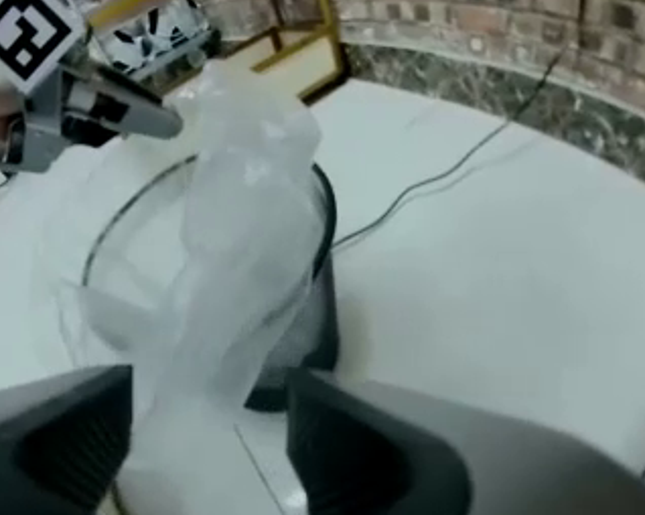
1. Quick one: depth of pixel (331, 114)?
~80.7cm.
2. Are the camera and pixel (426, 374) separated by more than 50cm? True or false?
False.
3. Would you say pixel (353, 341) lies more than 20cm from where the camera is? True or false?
True.
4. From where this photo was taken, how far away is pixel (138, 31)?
~101.5cm.
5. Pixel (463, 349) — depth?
~41.7cm.
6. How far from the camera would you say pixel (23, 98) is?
~13.0cm.
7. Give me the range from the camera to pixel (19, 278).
~63.9cm.
